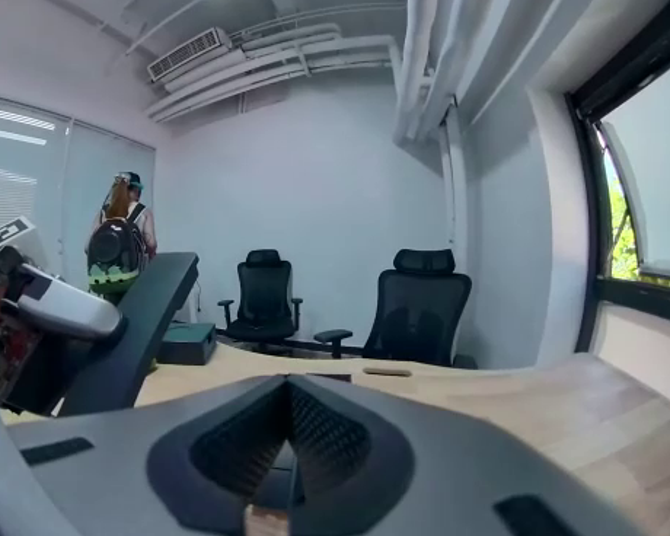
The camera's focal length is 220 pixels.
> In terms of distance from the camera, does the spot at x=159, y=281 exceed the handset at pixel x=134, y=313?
yes
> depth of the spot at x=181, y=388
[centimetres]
Maybe 34.3 cm.
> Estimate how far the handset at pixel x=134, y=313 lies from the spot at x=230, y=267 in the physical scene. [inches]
Straight line: 82.9 in.
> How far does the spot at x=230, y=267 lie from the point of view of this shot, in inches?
The camera is 79.2 in from the spot at x=230, y=267.
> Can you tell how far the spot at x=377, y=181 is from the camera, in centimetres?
About 181.9 cm from the camera.
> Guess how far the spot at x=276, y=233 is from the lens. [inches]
About 76.6 in from the camera.
